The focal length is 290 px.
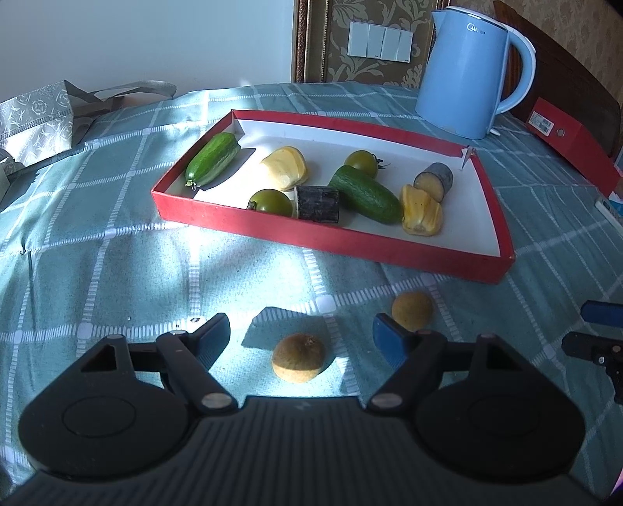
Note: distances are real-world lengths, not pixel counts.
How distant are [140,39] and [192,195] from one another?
0.51m

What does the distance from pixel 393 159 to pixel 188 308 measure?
0.28m

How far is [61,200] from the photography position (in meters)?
0.26

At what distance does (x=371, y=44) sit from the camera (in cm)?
54.7

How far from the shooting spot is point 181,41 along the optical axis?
18.86 inches

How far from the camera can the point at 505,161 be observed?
1.273ft

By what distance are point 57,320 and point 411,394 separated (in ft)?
0.80

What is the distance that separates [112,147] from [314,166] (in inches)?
11.66

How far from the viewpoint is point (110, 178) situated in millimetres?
293

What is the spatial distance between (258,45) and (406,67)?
37.7cm

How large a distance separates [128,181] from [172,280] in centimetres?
16.7

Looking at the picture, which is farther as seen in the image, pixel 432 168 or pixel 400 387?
pixel 432 168

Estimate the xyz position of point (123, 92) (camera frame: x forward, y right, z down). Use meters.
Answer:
(0.416, -0.339, -0.294)

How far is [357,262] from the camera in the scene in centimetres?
22.6

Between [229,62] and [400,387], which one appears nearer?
[400,387]

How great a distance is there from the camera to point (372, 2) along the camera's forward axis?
0.47m

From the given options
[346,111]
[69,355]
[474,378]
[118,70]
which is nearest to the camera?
[474,378]

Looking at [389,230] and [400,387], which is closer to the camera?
[400,387]

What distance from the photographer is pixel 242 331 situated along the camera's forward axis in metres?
0.18

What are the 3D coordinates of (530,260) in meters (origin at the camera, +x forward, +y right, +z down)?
(0.239, 0.244, 0.014)

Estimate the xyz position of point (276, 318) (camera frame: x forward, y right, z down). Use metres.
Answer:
(0.191, -0.017, 0.048)

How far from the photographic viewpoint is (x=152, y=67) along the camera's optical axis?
50.2 cm

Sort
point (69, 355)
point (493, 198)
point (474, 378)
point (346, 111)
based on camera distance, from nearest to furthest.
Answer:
1. point (474, 378)
2. point (69, 355)
3. point (493, 198)
4. point (346, 111)
